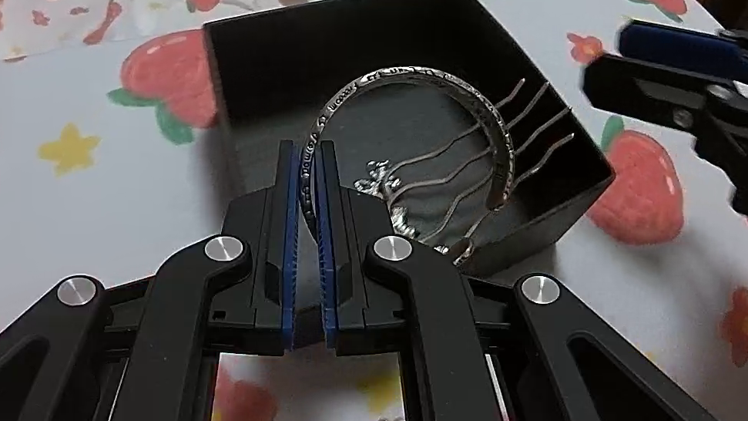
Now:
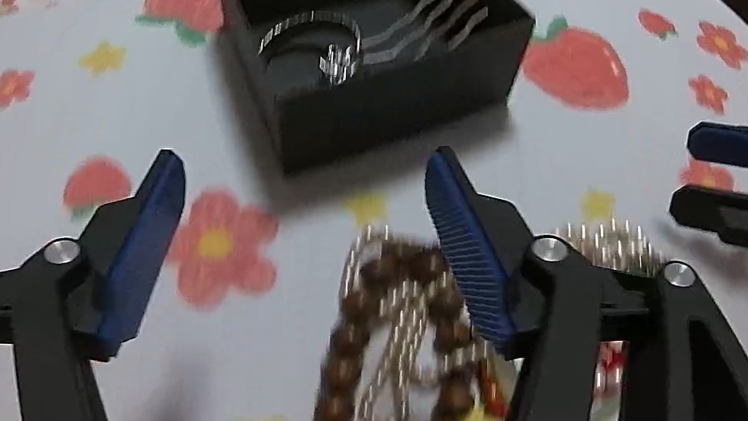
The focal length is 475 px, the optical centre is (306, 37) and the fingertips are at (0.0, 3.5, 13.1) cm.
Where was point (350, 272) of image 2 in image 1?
out of view
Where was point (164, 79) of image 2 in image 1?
[141, 184]
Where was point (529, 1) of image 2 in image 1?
[583, 98]
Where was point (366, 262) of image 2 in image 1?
out of view
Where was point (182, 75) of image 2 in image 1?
[163, 183]
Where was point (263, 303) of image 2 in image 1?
out of view
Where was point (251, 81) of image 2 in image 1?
[238, 202]
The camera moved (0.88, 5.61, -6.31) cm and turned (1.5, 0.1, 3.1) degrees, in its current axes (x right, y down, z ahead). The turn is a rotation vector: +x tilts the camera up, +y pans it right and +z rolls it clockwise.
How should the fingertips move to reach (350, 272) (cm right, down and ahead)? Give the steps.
In image 1: out of view, so can't triangulate
Estimated depth ≈ 17.4 cm
Right of the camera ≈ 1.8 cm
Down from the camera ≈ 9.5 cm
From the fingertips = (right, down, depth) - fingertips = (1.8, 9.5, 17.4) - (0.0, 3.5, 13.1) = (1.8, 6.0, 4.3) cm
Between the fingers? no
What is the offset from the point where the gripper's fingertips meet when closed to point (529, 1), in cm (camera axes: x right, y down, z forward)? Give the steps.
In image 1: (583, 98)
Lens distortion: too large to triangulate
Estimated depth ≈ 31.3 cm
Right of the camera ≈ 16.0 cm
Down from the camera ≈ -2.5 cm
From the fingertips = (right, down, depth) - fingertips = (16.0, -2.5, 31.3) - (0.0, 3.5, 13.1) = (16.0, -6.0, 18.2) cm
Between the fingers? no
